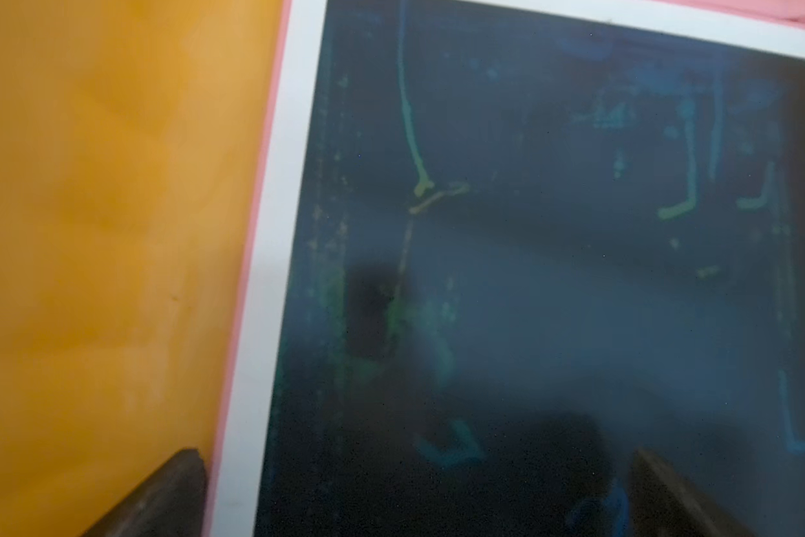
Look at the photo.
1. Which way should I jog the tool to line it up with the tablet near (596, 243), left or right?
right
2. How much farther forward along the approach axis is the tablet near (596, 243) than the fingertips in m? Number only.
0.032
